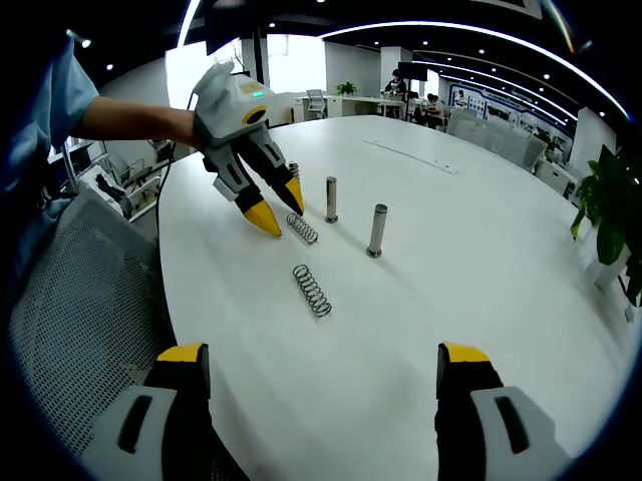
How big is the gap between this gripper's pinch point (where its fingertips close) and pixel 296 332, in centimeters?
4.5

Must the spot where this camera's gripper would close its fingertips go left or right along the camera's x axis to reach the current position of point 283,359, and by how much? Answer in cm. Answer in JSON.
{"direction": "left", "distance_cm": 3.5}

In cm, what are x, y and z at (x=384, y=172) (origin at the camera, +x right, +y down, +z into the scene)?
(11.9, -15.0, 38.9)

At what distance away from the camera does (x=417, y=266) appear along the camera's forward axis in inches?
8.24

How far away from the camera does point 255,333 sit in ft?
0.52

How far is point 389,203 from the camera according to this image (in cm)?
30.0

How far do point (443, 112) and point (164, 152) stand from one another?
4.89 m

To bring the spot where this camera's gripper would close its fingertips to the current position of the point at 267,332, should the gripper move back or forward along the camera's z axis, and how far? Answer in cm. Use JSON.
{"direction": "forward", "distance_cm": 3.5}

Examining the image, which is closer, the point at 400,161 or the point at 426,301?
the point at 426,301

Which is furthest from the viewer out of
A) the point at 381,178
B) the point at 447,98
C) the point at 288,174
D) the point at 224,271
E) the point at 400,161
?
the point at 447,98

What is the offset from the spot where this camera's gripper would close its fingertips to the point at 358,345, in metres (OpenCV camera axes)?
(0.022, 0.014, 0.026)

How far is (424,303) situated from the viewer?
176 mm

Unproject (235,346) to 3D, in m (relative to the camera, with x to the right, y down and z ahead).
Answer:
(-0.073, 0.080, 0.149)

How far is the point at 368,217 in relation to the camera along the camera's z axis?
10.80 inches

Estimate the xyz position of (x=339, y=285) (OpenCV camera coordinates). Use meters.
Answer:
(0.014, 0.034, 0.196)

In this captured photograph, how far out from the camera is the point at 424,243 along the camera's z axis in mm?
236

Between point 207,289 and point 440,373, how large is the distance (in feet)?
0.69

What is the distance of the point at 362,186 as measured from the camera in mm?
342

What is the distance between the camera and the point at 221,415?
0.343 feet

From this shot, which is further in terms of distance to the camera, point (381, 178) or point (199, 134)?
point (381, 178)

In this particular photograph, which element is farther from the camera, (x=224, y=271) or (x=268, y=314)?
(x=224, y=271)

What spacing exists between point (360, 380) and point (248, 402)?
0.08 metres

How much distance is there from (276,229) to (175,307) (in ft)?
0.47

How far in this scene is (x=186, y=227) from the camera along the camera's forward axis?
27.3 centimetres

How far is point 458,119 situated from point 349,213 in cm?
101.5

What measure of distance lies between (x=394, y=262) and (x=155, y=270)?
313 millimetres

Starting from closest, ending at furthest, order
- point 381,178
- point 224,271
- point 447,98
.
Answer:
point 224,271, point 381,178, point 447,98
